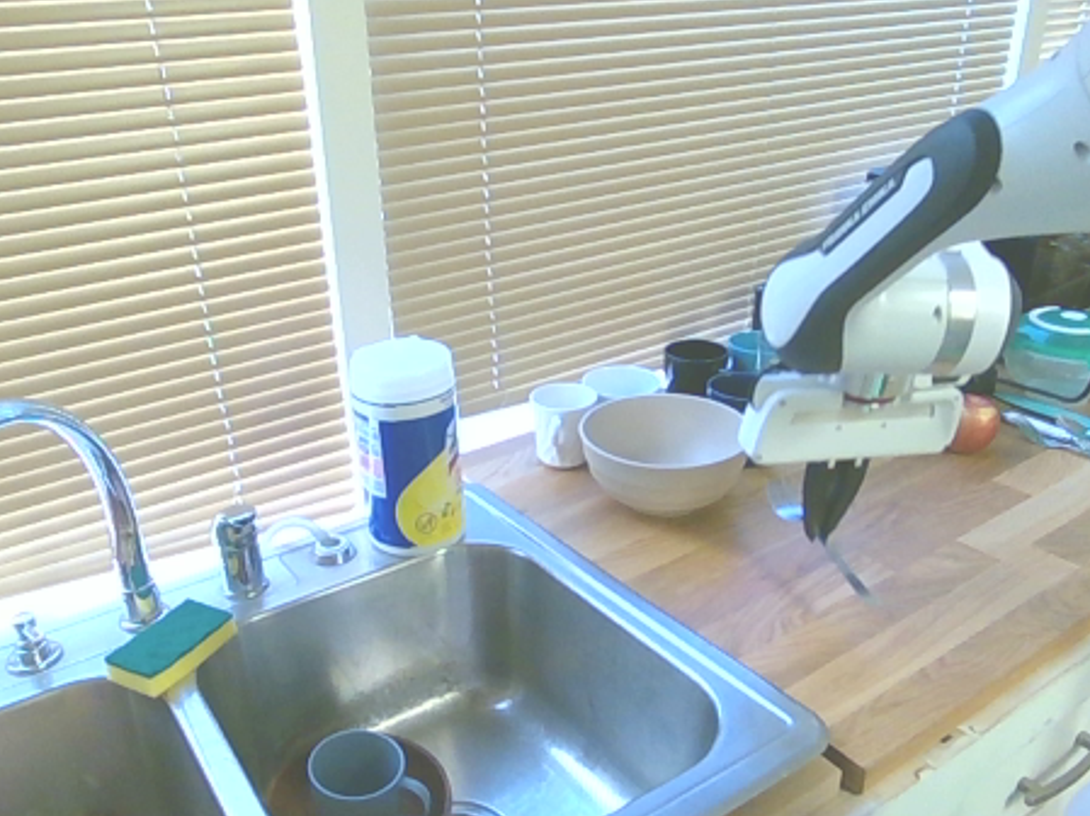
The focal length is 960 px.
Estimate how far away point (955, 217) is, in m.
0.55
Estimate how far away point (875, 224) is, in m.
0.60
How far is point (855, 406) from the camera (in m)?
0.83
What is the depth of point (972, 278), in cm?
67.7
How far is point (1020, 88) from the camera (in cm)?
52.0
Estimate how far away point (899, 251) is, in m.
0.58
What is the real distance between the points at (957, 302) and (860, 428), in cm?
20.1
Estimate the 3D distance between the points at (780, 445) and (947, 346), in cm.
19.2
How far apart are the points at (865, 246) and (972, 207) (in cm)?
7.9
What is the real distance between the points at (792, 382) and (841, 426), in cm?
6.3
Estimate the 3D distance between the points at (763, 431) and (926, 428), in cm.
15.8
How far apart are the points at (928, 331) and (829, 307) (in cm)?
8.4
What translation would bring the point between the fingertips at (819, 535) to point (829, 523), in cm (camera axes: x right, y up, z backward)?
0.2, 1.4, 2.0
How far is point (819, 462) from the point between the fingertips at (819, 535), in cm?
9.5
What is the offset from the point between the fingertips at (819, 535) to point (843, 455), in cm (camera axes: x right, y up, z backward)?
-0.3, 8.1, 6.6
